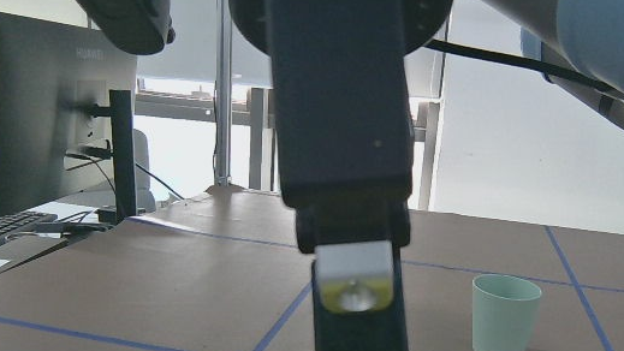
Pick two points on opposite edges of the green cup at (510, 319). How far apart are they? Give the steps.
True size ≈ 6.8 cm
Edges: (473, 319), (535, 319)
Apparent size = 535 - 473 = 62 px
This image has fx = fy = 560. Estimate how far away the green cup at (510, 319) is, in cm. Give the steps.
Depth = focal length * true size / apparent size = 560 * 6.8 / 62 = 61.4 cm
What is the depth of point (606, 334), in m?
0.731
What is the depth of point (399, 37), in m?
0.104
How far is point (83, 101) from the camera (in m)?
1.057
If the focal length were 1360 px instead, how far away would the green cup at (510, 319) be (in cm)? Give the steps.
Depth = focal length * true size / apparent size = 1360 * 6.8 / 62 = 149.2 cm
